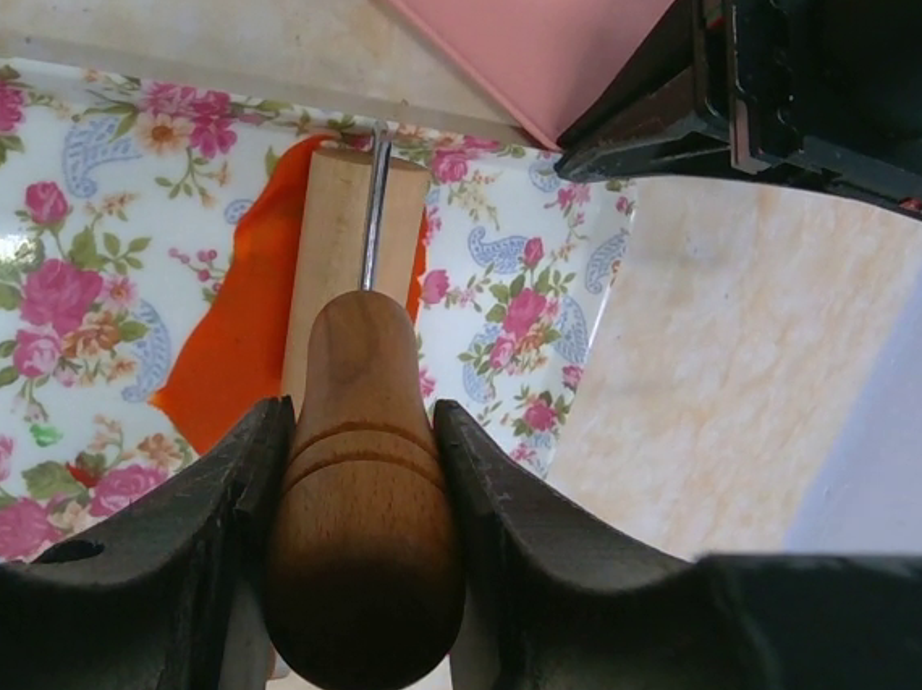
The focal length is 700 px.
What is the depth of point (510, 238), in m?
0.314
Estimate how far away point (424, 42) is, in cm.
25.7
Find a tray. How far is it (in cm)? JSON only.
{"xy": [54, 181], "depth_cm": 21.2}
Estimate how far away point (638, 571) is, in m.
0.063
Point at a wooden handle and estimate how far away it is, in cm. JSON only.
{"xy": [363, 593], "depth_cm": 9.2}
